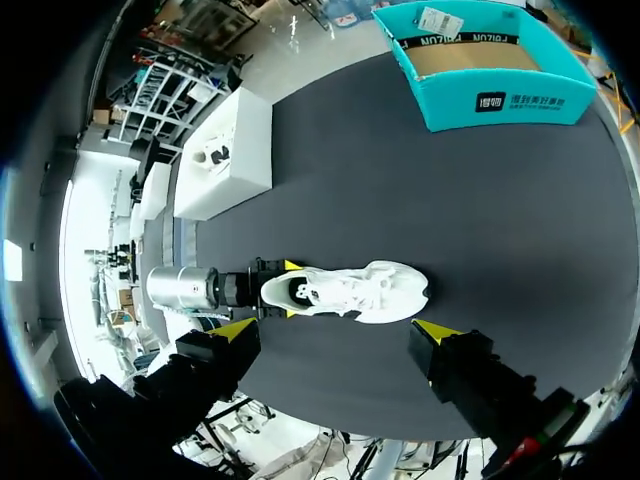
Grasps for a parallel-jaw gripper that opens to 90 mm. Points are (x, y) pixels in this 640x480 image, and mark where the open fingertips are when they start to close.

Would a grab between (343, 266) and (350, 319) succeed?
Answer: Yes

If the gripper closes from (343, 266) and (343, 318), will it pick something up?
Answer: Yes

